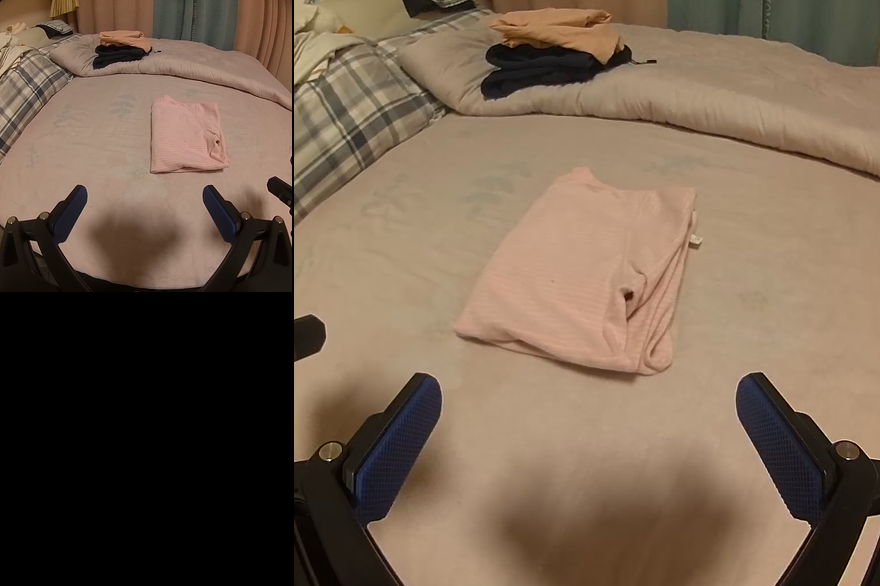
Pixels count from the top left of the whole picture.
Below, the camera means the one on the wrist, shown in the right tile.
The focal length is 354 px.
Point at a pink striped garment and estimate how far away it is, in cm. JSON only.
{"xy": [587, 283], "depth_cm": 29.1}
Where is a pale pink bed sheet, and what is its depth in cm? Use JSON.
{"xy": [794, 340], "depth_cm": 25.4}
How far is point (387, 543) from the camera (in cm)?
15.4
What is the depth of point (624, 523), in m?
0.17
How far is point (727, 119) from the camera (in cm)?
49.9
